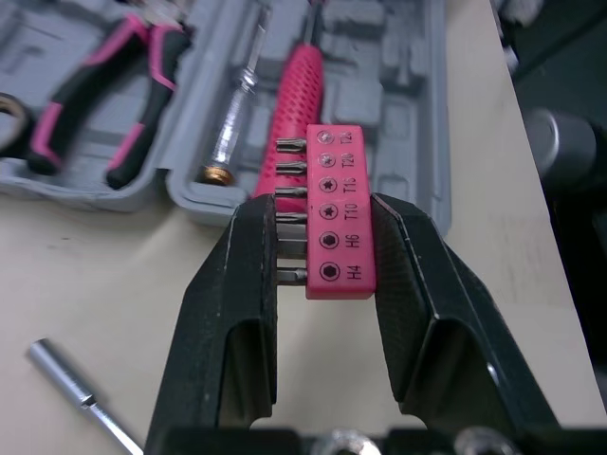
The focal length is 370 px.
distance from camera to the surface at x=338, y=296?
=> 84 millimetres
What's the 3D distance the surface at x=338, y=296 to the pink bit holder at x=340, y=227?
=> 16 millimetres
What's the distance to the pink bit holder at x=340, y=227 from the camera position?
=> 87 millimetres
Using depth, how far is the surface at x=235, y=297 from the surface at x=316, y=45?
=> 189 millimetres
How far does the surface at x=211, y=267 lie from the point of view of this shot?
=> 67 millimetres
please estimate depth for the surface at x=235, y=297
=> 60 millimetres
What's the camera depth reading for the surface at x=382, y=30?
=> 217 millimetres
